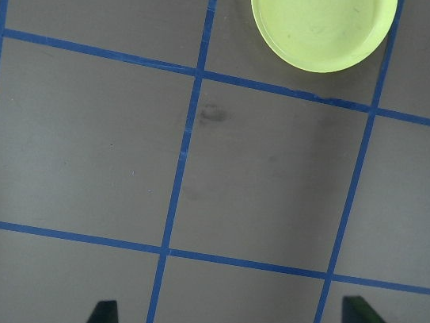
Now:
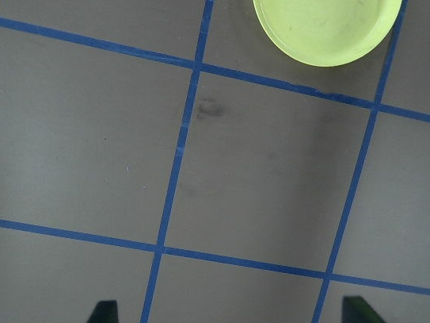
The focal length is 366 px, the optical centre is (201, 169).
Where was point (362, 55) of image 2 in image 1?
[359, 61]
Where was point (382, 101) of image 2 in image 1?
[380, 105]
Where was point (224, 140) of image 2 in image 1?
[226, 144]
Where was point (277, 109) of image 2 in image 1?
[277, 114]
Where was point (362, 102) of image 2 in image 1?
[359, 106]
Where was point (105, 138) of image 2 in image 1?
[111, 144]
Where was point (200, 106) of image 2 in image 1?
[203, 112]
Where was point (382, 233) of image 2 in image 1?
[382, 234]
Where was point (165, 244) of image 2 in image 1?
[170, 246]
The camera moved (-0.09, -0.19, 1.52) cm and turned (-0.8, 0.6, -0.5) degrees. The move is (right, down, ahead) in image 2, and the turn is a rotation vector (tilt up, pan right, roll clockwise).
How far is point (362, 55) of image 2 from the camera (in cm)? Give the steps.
Same point in image 1: (359, 61)
Lens distortion: small
Corrected for the turn = (359, 61) rotated by (0.8, -0.6, 0.5) degrees = (356, 57)
Shift in x = 356 - 362 = -6 px, too small to triangulate
Depth by eye ≈ 44.0 cm
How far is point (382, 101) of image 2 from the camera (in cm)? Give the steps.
Same point in image 1: (380, 105)
Lens distortion: small
Corrected for the turn = (380, 105) rotated by (0.8, -0.6, 0.5) degrees = (376, 102)
Shift in x = 376 - 382 = -6 px, too small to triangulate
Depth by eye ≈ 47.4 cm
